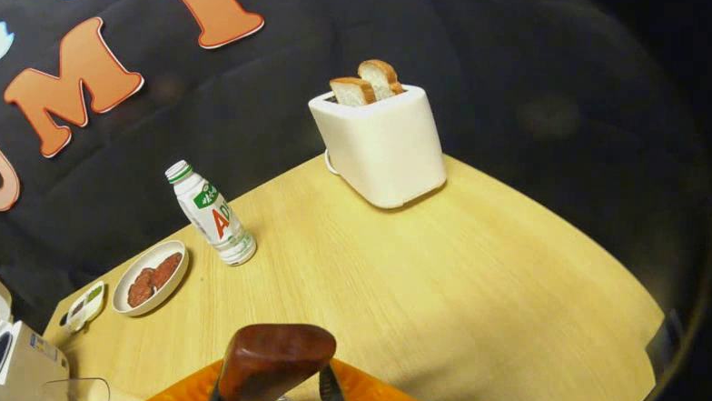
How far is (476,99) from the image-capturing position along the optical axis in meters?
0.753

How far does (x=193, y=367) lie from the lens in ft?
0.845

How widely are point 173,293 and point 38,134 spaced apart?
2.129ft

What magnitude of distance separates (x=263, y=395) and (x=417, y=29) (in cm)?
87.3

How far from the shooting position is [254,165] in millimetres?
704

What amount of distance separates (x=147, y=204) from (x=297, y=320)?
61.0cm

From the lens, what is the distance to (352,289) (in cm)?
31.2

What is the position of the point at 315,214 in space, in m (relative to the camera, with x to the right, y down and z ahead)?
(-0.066, 0.025, 0.479)

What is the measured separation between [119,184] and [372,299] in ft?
2.320

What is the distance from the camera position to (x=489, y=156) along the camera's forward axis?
0.837 meters

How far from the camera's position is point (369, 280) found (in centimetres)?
31.7

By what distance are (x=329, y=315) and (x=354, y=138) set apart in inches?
9.12

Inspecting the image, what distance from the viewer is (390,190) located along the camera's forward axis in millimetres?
383

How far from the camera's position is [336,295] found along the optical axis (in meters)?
0.312

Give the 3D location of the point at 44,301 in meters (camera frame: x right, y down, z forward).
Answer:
(-1.070, 0.380, 0.525)

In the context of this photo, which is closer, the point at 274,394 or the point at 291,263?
the point at 274,394

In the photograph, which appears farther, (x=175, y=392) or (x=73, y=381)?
(x=73, y=381)

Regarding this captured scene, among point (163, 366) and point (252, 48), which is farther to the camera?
point (252, 48)

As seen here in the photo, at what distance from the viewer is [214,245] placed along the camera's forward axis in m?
0.399

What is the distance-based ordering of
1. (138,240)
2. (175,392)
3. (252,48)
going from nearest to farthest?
(175,392) → (252,48) → (138,240)

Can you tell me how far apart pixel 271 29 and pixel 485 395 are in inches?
31.23

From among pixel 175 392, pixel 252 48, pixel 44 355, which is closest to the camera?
pixel 175 392

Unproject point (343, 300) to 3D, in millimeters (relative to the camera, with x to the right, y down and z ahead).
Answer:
(-10, 122, 303)
